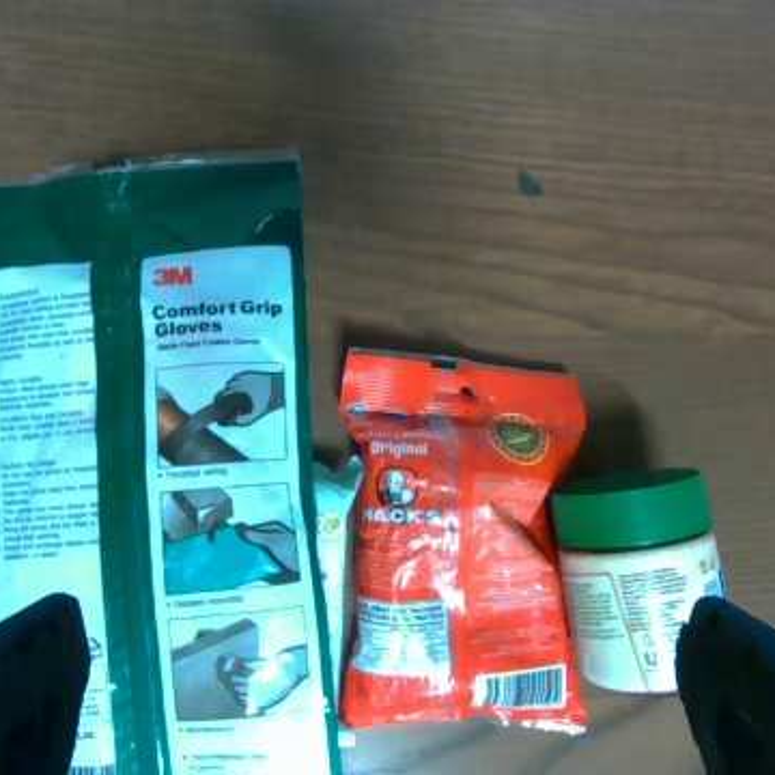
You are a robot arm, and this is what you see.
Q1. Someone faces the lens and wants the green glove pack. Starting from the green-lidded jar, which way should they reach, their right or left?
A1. right

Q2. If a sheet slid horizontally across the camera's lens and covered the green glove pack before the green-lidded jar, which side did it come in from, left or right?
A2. left

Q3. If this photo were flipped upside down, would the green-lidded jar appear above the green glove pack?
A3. yes

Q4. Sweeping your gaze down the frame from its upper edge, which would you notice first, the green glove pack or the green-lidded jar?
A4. the green glove pack

